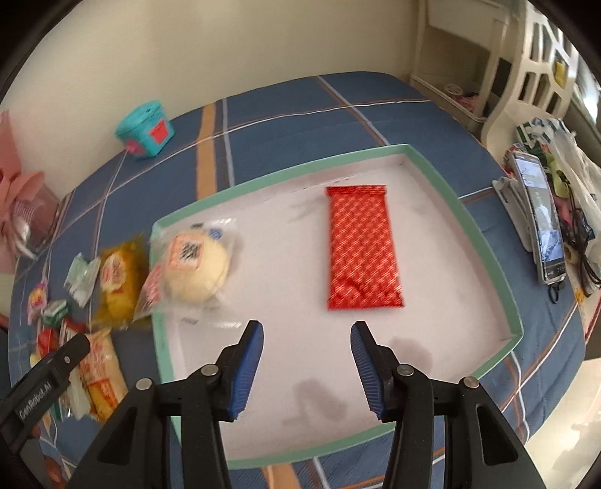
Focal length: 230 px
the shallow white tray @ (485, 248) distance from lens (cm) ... 16
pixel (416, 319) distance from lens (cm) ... 17
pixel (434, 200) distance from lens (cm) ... 21
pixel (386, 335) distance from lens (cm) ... 17
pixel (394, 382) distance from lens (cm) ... 7
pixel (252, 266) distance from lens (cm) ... 20
